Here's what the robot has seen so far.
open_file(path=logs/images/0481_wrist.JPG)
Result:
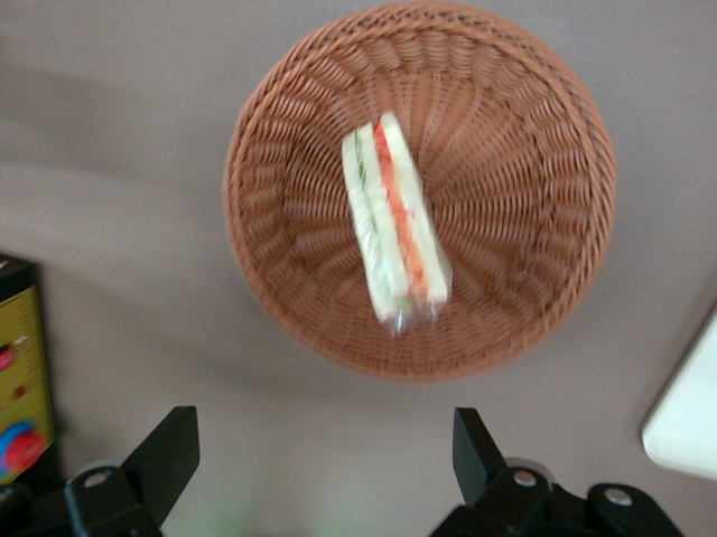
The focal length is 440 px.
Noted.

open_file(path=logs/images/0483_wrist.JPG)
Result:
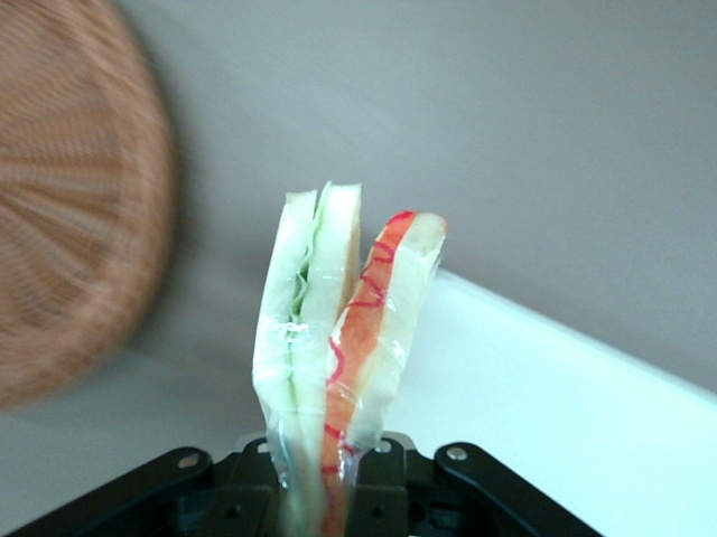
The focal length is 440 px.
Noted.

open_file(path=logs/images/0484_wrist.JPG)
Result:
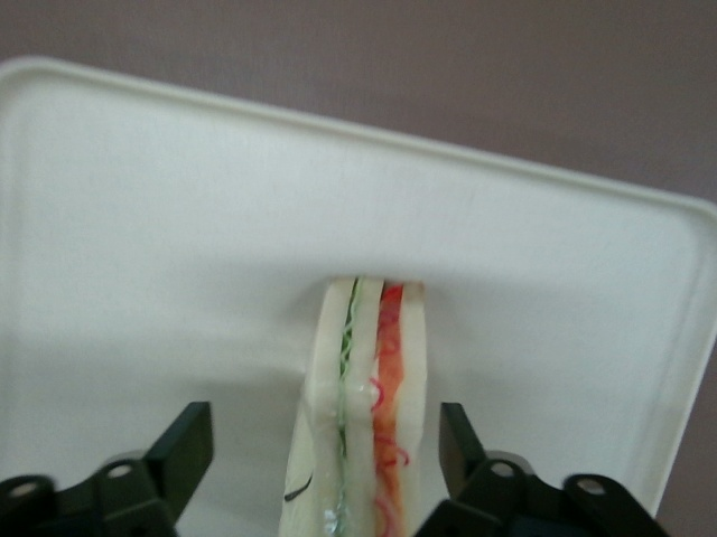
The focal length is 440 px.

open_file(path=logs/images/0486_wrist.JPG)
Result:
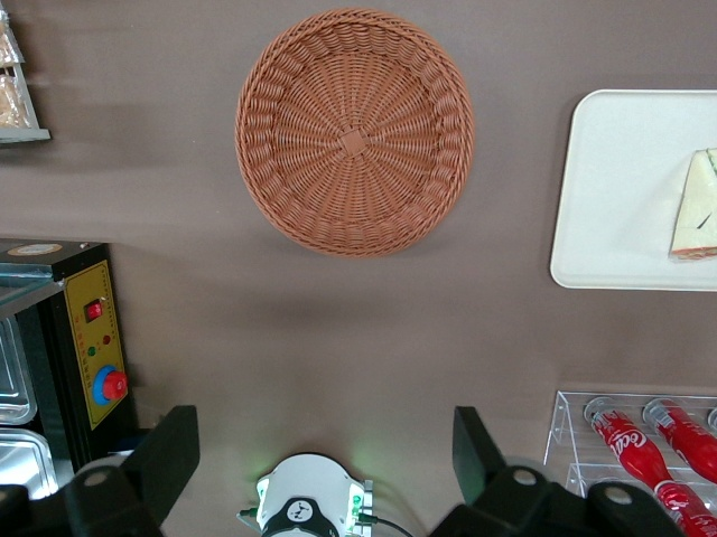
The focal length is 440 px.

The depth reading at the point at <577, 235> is 606 millimetres.
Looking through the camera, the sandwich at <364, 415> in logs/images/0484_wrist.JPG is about 166 millimetres away.
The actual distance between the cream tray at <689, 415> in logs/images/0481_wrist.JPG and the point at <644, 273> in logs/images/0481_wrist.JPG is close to 161 millimetres.
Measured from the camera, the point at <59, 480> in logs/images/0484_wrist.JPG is 229 millimetres away.
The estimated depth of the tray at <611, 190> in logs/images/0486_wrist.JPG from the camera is 585 millimetres.
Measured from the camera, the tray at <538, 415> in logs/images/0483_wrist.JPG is 314 millimetres away.
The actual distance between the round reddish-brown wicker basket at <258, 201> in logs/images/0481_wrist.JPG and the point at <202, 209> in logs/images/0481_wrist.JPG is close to 78 millimetres.
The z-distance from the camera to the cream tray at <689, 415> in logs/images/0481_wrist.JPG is 417 millimetres.
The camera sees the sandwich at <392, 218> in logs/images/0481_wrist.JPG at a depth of 295 millimetres.
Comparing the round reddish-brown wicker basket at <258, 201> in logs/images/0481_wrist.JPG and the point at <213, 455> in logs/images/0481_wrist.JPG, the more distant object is the point at <213, 455> in logs/images/0481_wrist.JPG.
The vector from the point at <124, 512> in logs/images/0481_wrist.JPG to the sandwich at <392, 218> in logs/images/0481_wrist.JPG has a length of 235 millimetres.
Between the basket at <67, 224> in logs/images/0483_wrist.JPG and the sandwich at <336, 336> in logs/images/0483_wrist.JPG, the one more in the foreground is the sandwich.
